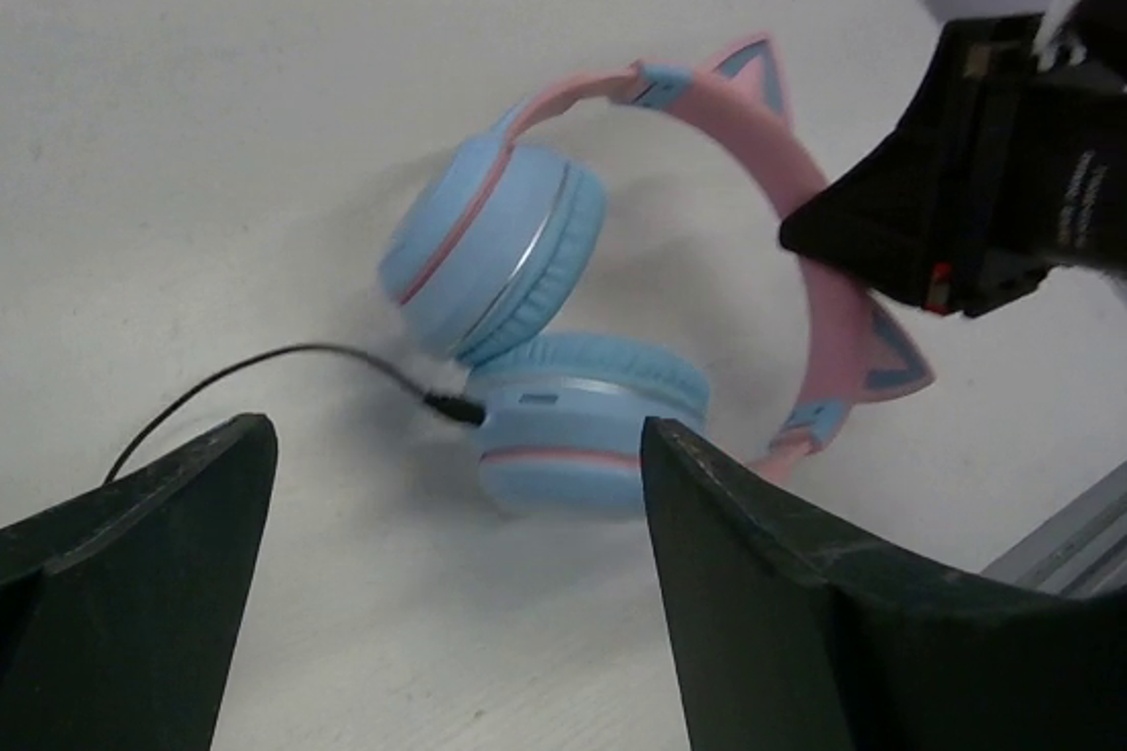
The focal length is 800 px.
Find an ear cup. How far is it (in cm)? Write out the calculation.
Pixel: (568, 398)
Opposite edges: (582, 512), (590, 335)
Apparent span = √((590 - 582)² + (512 - 335)²) = 177 px
True span ≈ 5.8 cm
Distance = focal length · true span / apparent span = 800 · 5.8 / 177 = 26.2 cm
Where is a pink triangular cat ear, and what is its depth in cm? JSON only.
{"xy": [899, 368], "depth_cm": 34.5}
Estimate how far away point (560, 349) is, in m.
0.263
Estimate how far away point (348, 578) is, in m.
0.313
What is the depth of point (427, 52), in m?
0.422
